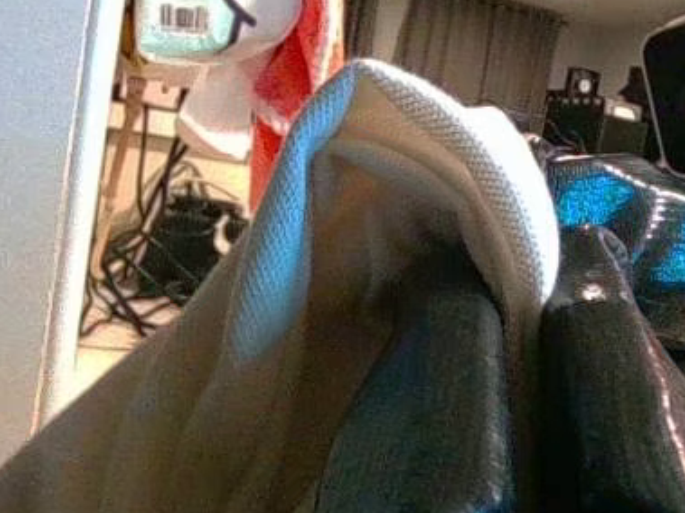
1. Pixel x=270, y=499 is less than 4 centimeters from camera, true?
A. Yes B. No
B.
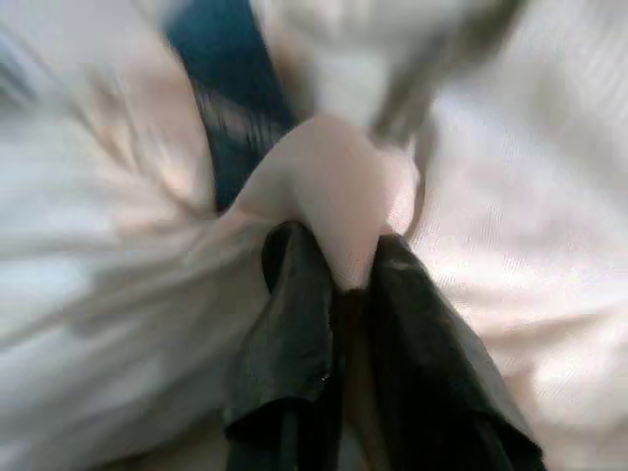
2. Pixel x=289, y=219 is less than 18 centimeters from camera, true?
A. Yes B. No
A.
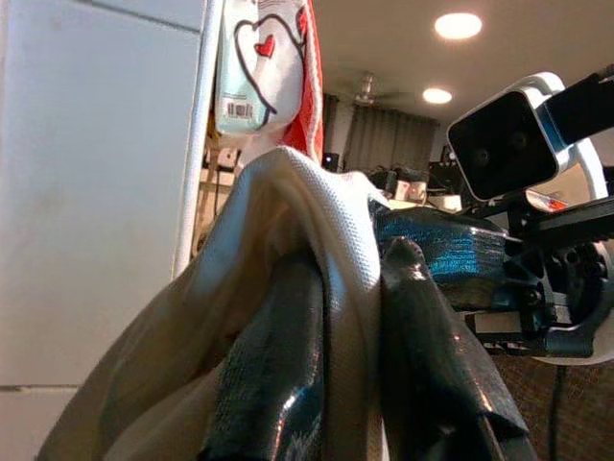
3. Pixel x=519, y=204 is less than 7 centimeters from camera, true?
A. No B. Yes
A.
